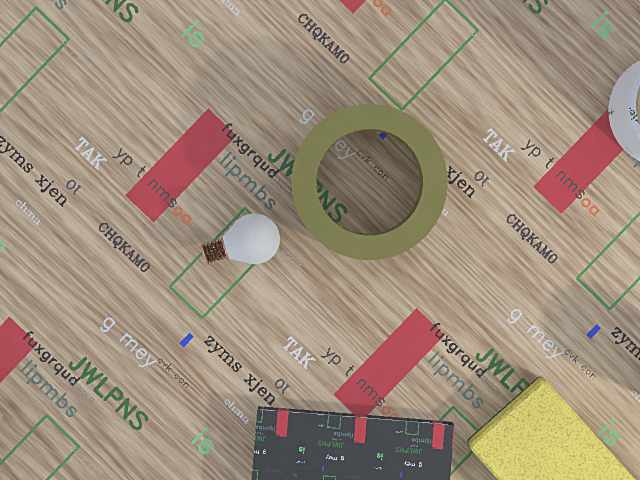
Query: Along the viewing direction, how far away is the point at 274,248?
Result: about 141 centimeters
Query: From where this photo was taken, how far away is the bulb at 245,241?
Result: about 140 centimeters
Query: How far does the camera sit from the point at 301,446?
Result: about 142 centimeters
Query: How far away does the point at 227,251 sit from the point where this was shot?
Result: about 141 centimeters
Query: Depth to the point at 338,238, please.
Result: about 139 centimeters
Query: What distance is the point at 632,358 from the camera at?
Result: about 144 centimeters
Query: Find the distance between the point at 611,161 and the camera.
Result: about 143 centimeters
Query: Please report the distance between the lens and the point at 548,411.
Result: about 141 centimeters
